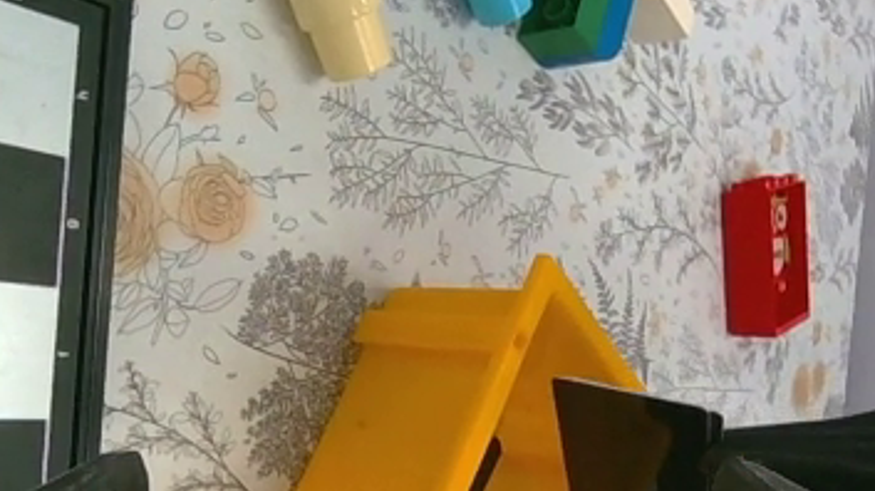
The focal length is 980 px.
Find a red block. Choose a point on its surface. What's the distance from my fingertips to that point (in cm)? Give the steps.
Where the fingertips would meet: at (428, 479), depth ≈ 14.9 cm
Red block: at (764, 209), depth ≈ 61.7 cm
Ahead = object depth - fingertip depth = 61.7 - 14.9 = 46.8 cm
Right of the fingertips ≈ 20.8 cm
Down from the fingertips ≈ -11.4 cm
Distance = sqrt(ahead^2 + right^2 + down^2) = sqrt(46.8^2 + 20.8^2 + (-11.4)^2) = 52.5 cm
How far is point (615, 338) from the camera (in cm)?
53.6
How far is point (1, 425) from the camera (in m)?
0.25
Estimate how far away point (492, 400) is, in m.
0.32
